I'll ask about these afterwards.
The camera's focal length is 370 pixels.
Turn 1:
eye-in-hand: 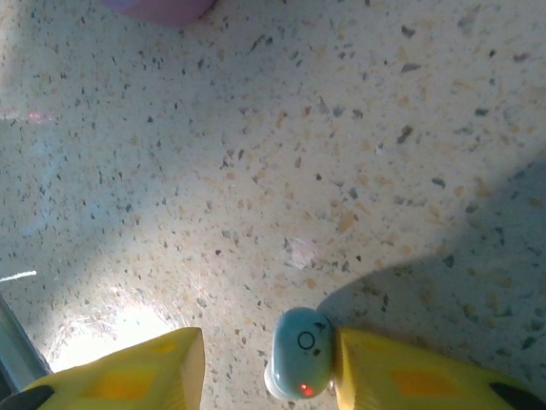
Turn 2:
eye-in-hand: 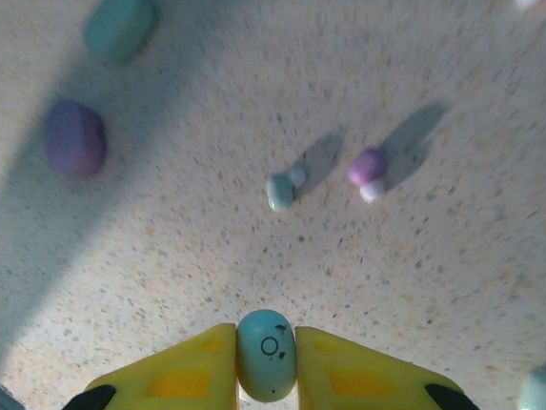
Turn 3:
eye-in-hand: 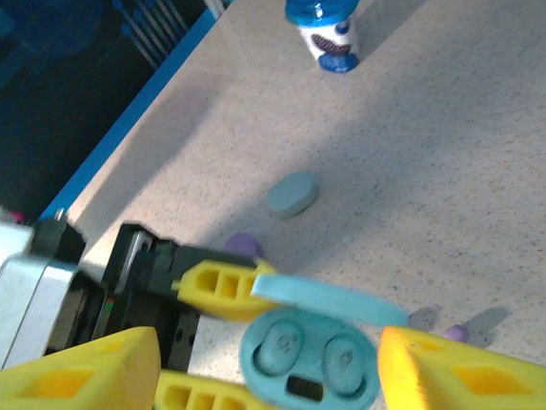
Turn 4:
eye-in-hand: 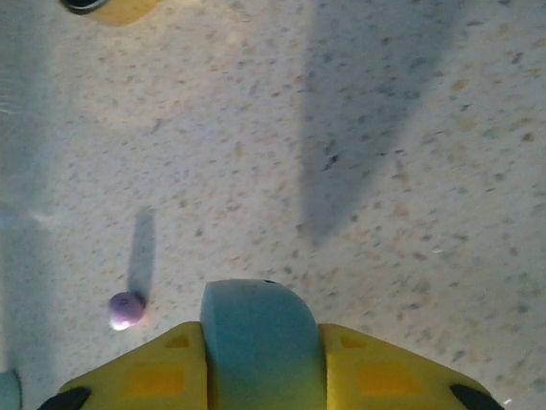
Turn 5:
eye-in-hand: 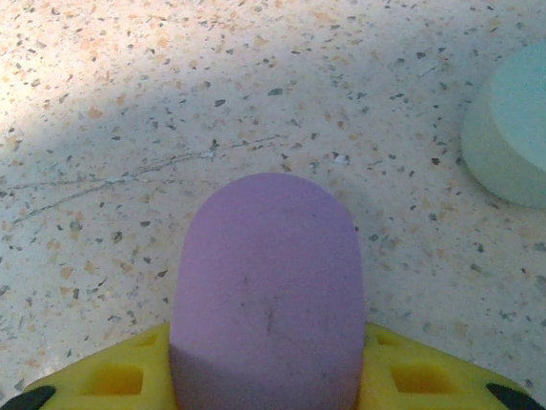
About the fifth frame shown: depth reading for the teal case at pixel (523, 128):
9 centimeters
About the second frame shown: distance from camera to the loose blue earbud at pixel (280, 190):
21 centimeters
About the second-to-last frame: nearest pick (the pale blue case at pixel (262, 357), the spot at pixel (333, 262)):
the pale blue case at pixel (262, 357)
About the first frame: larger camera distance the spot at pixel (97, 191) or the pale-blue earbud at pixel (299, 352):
the spot at pixel (97, 191)
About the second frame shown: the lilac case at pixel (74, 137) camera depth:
26 centimeters
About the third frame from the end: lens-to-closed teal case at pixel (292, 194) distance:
43 centimeters
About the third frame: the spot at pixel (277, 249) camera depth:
43 centimeters
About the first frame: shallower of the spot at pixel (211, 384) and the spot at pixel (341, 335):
the spot at pixel (341, 335)
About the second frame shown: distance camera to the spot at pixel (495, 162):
18 centimeters
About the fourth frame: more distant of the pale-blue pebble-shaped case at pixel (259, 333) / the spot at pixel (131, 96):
the spot at pixel (131, 96)
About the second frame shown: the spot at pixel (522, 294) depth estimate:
17 centimeters
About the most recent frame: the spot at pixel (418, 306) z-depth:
10 centimeters
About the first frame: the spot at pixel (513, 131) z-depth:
7 centimeters
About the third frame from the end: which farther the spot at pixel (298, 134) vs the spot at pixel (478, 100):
the spot at pixel (298, 134)
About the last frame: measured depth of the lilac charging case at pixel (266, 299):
7 centimeters
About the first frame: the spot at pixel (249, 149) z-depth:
11 centimeters
